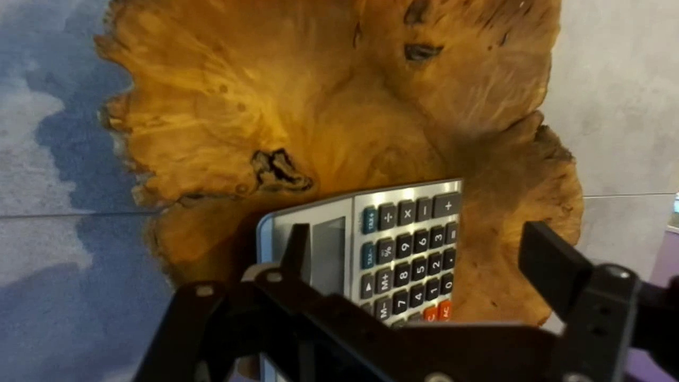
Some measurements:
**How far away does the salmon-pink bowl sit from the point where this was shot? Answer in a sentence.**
I don't see a salmon-pink bowl.

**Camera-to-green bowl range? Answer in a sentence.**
I can't spot any green bowl.

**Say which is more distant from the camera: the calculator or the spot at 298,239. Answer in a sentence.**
Between the calculator and the spot at 298,239, the one lying at greater depth is the calculator.

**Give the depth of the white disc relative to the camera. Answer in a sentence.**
I'd need a view that shows the white disc, and this one doesn't.

